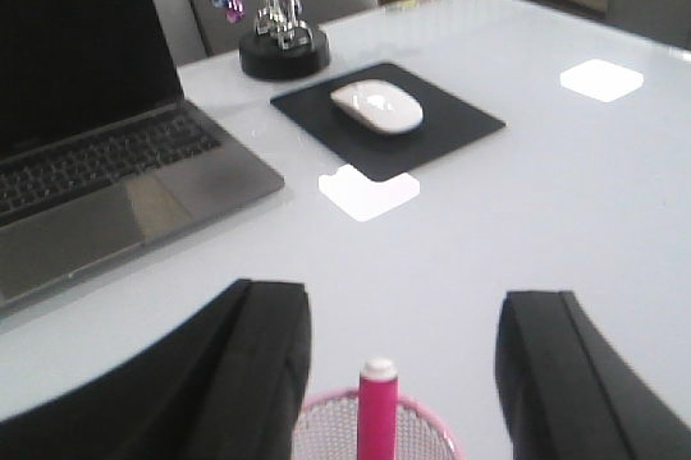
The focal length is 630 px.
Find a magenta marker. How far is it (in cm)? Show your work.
Location: (379, 375)
Edges: (359, 420), (396, 421)
Apparent span = √((396 - 359)² + (421 - 420)²) = 37 px
Physical span ≈ 1.5 cm
Distance from the camera = focal length × physical span / apparent span = 630 × 1.5 / 37 = 25.5 cm
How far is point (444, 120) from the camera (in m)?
0.628
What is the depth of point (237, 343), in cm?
9.6
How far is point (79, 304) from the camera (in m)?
0.436
